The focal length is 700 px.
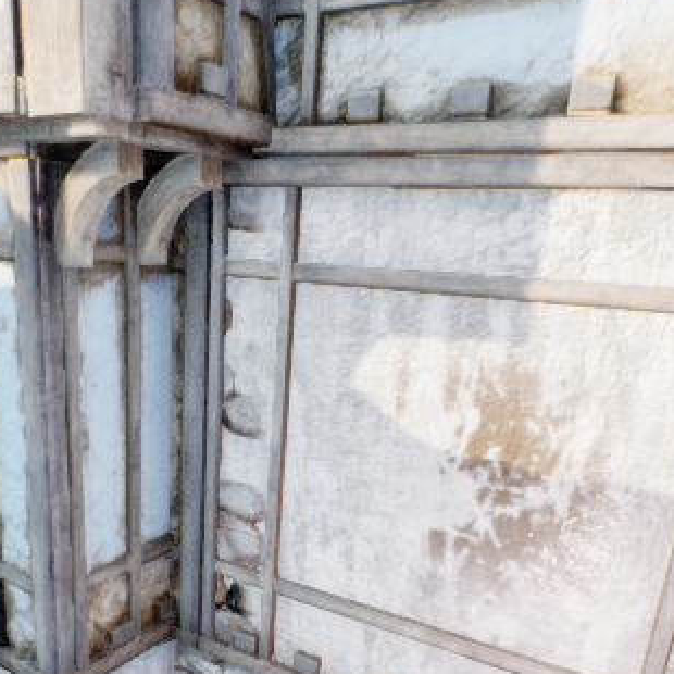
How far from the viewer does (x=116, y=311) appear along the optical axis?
367 centimetres

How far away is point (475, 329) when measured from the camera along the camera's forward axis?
337 centimetres

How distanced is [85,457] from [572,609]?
2.56 metres

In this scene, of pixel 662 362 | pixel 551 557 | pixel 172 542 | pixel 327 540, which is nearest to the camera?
pixel 662 362

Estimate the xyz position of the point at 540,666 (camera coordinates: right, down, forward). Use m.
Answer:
(0.98, 1.62, 3.32)

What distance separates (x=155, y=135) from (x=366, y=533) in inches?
86.9

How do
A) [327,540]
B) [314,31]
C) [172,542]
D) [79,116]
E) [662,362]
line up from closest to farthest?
1. [79,116]
2. [662,362]
3. [314,31]
4. [327,540]
5. [172,542]

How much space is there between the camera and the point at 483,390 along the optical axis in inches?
133

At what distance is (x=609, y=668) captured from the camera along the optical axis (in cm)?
323

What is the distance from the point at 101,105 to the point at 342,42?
1254 millimetres

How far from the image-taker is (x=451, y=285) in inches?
132

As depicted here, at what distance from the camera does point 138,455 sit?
386cm

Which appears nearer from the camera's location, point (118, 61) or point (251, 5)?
point (118, 61)

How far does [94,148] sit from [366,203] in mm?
1276

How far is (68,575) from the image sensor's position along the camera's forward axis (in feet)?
11.5

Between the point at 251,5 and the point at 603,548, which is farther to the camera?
the point at 251,5

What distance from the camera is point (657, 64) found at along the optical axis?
9.92 ft

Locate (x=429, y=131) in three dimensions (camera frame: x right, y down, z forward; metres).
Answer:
(0.37, -0.86, 3.33)

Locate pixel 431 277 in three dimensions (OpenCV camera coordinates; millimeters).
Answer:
(412, -244, 3396)

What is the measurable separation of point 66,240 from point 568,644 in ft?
10.0

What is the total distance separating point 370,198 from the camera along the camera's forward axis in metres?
3.52

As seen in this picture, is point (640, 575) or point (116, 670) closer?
point (640, 575)

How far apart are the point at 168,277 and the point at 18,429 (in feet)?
3.95
